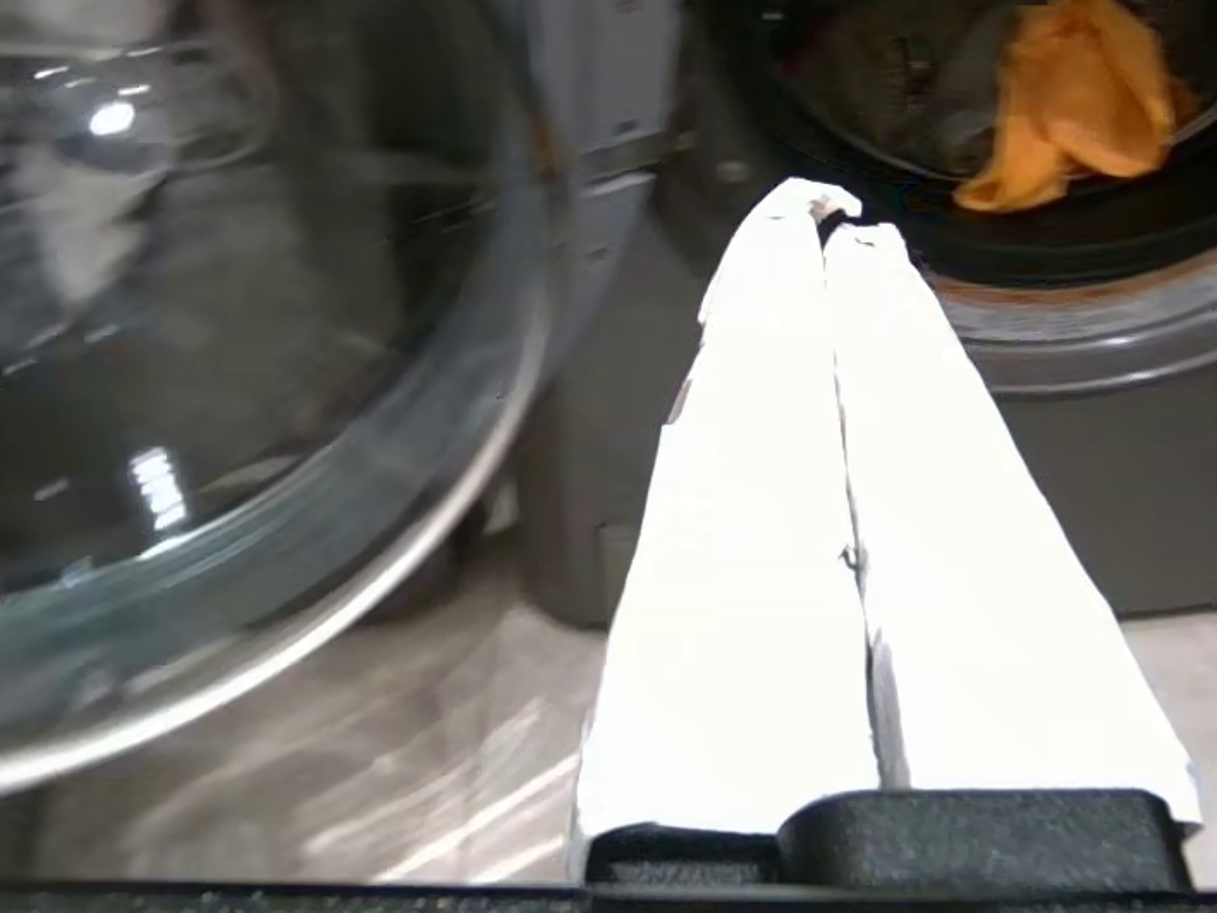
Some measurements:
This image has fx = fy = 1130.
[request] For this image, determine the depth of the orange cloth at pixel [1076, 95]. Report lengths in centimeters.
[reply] Measured from the camera, the orange cloth at pixel [1076, 95] is 74.5 centimeters away.
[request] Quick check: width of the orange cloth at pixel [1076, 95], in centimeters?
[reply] The breadth of the orange cloth at pixel [1076, 95] is about 12.2 centimeters.
